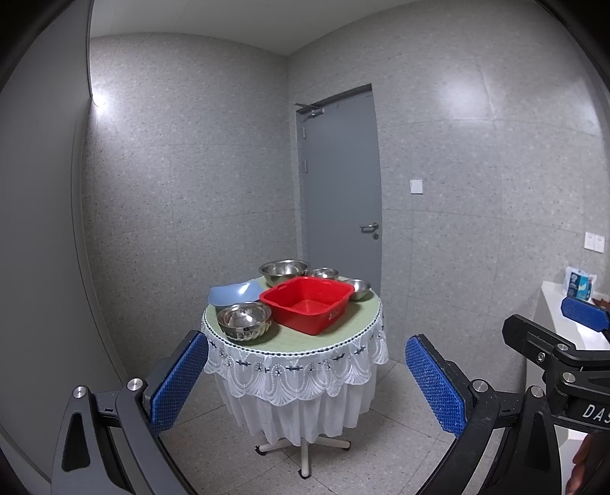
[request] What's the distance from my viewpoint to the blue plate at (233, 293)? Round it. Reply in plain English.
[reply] Approximately 0.8 m.
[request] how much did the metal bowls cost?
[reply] i can't tell what the bowls cost from a photo.
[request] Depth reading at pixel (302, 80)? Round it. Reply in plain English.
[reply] Maybe 2.2 m.
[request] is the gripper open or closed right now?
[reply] the gripper is open.
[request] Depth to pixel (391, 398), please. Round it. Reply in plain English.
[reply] 1.3 m from the camera.
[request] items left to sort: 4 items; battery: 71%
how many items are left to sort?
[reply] 4 items
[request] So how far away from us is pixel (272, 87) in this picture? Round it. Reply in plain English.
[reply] It's roughly 2.1 m from the lens.
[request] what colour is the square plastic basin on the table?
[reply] the basin is red.
